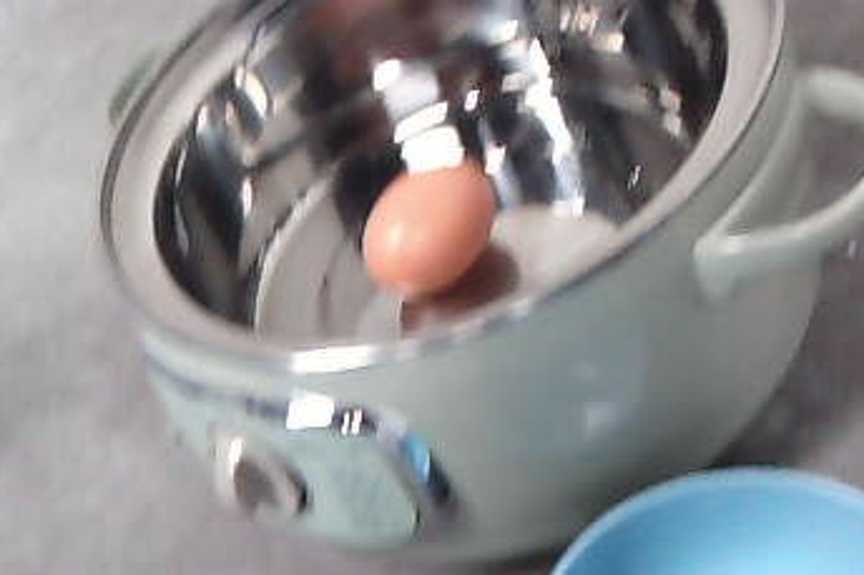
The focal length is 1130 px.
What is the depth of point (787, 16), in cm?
33.2
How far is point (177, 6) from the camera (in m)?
0.76
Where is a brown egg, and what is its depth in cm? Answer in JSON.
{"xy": [430, 229], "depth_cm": 41.9}
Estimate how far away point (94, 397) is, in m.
0.56
